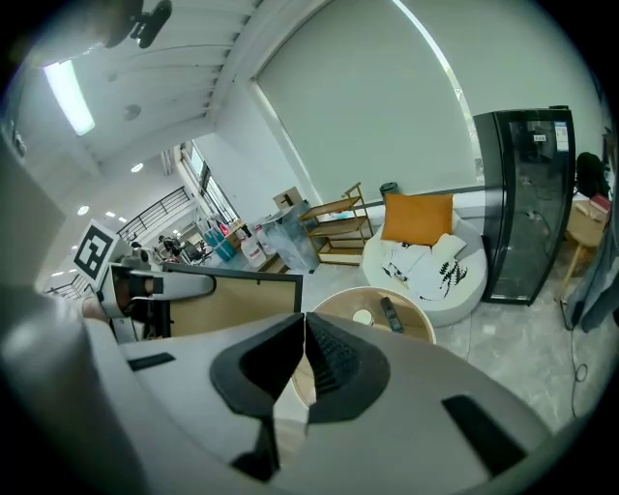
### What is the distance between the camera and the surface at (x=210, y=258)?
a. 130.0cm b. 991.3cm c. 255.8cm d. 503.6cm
d

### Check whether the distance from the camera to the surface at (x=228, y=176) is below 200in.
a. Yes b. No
a

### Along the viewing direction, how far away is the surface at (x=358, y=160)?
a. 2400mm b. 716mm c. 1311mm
c

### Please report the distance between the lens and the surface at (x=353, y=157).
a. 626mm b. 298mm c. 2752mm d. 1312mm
d

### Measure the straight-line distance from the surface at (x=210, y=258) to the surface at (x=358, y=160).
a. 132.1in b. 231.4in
b

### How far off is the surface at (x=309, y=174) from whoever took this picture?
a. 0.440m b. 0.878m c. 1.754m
c

